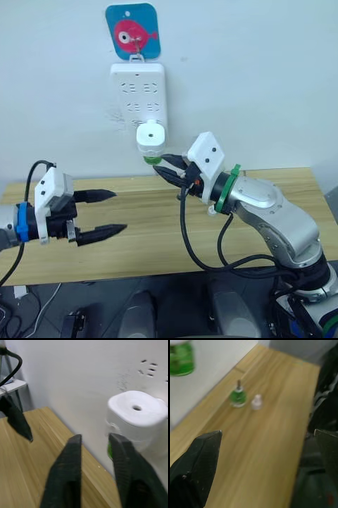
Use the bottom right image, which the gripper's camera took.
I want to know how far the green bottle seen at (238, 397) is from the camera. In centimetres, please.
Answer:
The depth is 37.6 centimetres.
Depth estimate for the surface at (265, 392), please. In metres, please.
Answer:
0.441 metres or so.
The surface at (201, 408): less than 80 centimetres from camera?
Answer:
Yes.
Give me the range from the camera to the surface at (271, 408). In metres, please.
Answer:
The camera is 0.403 metres from the surface at (271, 408).
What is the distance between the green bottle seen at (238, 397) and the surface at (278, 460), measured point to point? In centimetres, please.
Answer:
approx 19.1 centimetres
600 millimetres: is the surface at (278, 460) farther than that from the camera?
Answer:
No.
